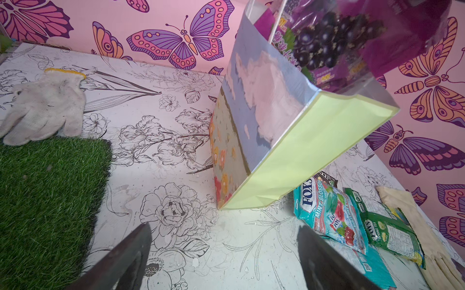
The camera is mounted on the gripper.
sideways offset the magenta grape bag at (322, 42) vs gripper
Use centimetres. No need to be exact. Answer in a sentence.
The arm's lateral step to align the jaws with the magenta grape bag at (322, 42) is 11 centimetres to the right.

How far does the TCP still need to travel forward to reach the level of the magenta grape bag at (322, 42)? Use centimetres. No need to be exact. Answer in a sentence.
Only counting the approach direction, the magenta grape bag at (322, 42) is forward of the fingertip plane by 14 centimetres.

Teleop check: in the wrist view, should I jog up or down to line up with the magenta grape bag at (322, 42), and how far? Use centimetres. No need to be exact. Answer in a sentence.
To bring the jaws onto the magenta grape bag at (322, 42) vertically in the wrist view, the gripper should travel 10 centimetres up.

